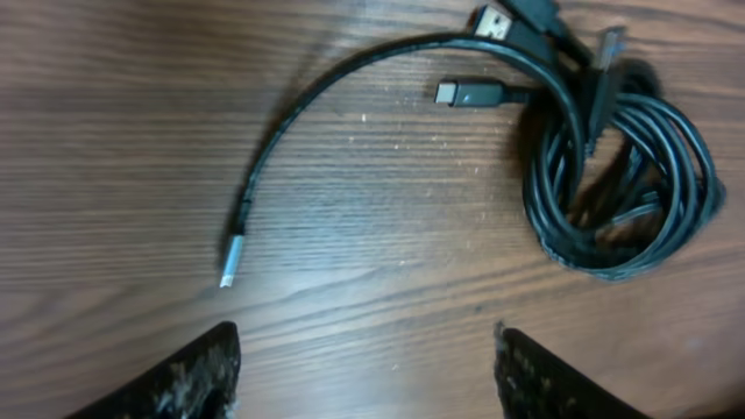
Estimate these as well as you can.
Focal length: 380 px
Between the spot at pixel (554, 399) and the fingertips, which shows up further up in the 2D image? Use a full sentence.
In the 2D image, the fingertips appear further up.
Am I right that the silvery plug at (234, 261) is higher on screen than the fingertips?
Yes.
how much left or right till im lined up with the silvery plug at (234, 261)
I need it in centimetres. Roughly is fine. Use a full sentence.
The left/right gap between the gripper fingers and the silvery plug at (234, 261) measures 6 cm to the left.
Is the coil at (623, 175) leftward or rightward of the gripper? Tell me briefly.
The coil at (623, 175) lies to the gripper's right.
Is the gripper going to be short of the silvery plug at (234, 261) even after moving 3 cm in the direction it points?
yes
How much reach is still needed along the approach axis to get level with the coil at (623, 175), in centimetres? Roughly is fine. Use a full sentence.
Moving straight along its axis, the tool tip reaches the level of the coil at (623, 175) after 11 cm.
